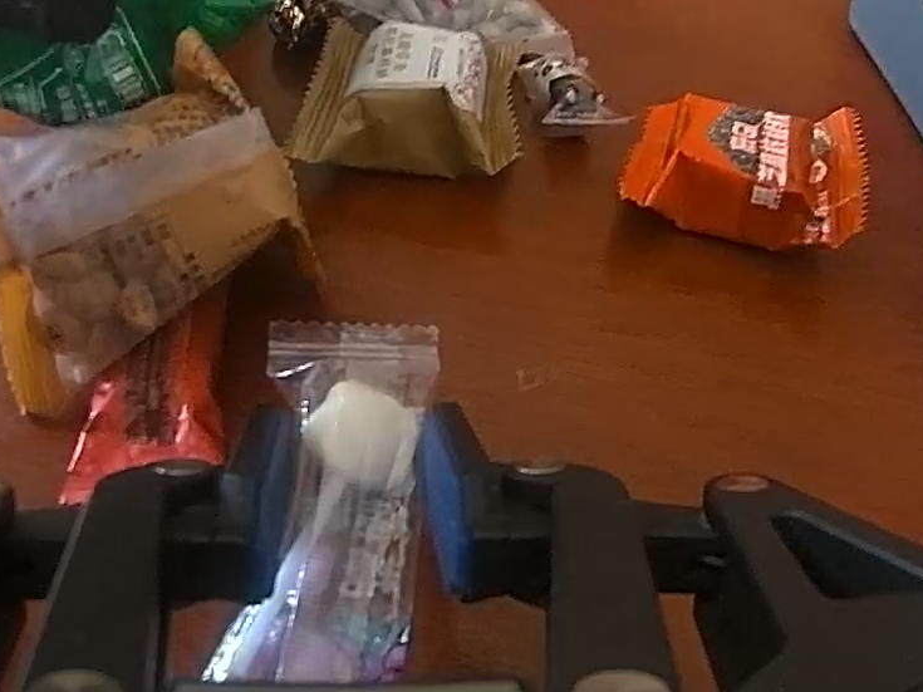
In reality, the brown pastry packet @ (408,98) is 5.7cm wide.
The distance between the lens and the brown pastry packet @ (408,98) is 23.8cm.
